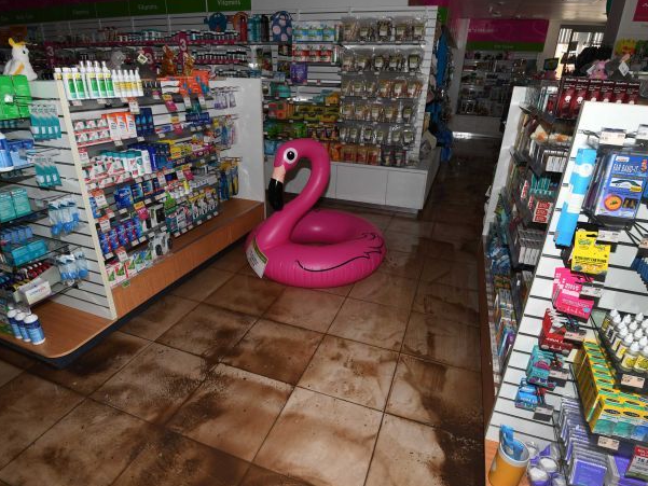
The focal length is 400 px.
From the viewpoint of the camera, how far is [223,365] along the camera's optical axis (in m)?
3.22

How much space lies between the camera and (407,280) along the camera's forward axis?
461 cm

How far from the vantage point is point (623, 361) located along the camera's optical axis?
1746 mm

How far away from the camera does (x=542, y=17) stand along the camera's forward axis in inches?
520

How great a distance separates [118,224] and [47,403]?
1480mm

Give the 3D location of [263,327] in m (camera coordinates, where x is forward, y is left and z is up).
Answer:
(3.71, 0.57, -0.79)

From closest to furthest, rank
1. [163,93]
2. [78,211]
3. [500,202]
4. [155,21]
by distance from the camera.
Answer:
[78,211] < [163,93] < [500,202] < [155,21]

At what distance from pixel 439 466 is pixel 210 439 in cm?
146

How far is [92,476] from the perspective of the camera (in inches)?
91.5

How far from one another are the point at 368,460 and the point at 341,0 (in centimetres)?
623

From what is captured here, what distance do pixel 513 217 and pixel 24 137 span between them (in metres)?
3.91

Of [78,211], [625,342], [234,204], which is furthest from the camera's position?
[234,204]

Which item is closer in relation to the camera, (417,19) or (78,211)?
(78,211)

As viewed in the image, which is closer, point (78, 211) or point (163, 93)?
point (78, 211)

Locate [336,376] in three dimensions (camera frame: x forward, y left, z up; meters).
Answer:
(3.14, -0.10, -1.05)

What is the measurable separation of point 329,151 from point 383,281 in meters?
3.00

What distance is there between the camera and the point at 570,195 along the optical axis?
188cm

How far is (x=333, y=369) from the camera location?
321 centimetres

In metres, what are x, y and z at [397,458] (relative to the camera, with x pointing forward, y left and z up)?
(2.51, -0.46, -1.36)

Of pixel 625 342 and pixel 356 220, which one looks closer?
pixel 625 342

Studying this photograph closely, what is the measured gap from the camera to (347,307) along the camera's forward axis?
4.04 meters

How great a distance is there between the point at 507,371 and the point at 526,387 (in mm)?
124

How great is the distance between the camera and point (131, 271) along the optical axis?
3.59 m
